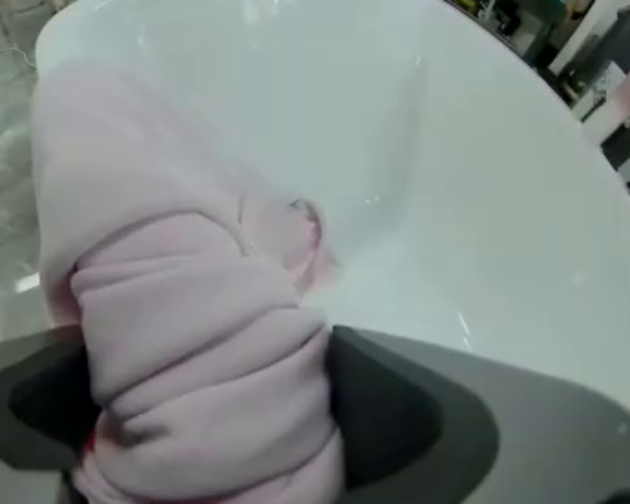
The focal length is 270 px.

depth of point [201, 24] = 8in.
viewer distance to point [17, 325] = 16in.
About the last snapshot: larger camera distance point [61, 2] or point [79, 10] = Point [61, 2].
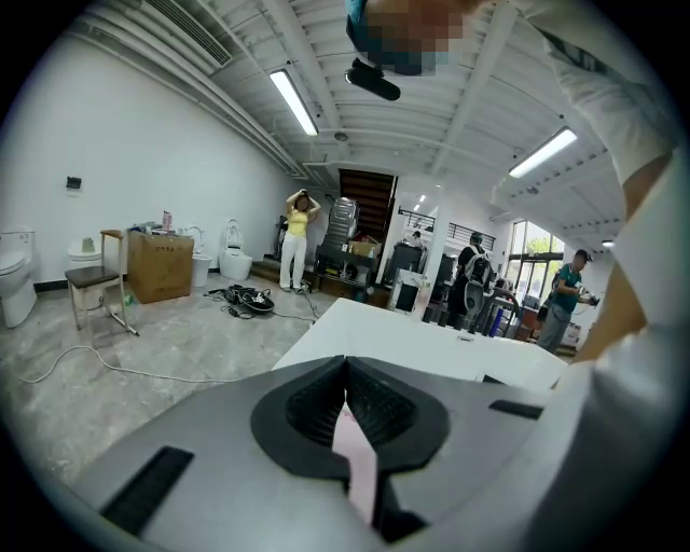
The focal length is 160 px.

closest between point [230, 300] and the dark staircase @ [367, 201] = Point [230, 300].
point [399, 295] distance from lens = 100in.
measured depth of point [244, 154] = 91in.
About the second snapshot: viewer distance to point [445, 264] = 117in.
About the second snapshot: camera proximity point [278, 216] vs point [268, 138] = Point [268, 138].
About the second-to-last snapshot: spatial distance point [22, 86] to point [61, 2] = 35in.
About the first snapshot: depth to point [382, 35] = 15in.
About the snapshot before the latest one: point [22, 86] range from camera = 21in.
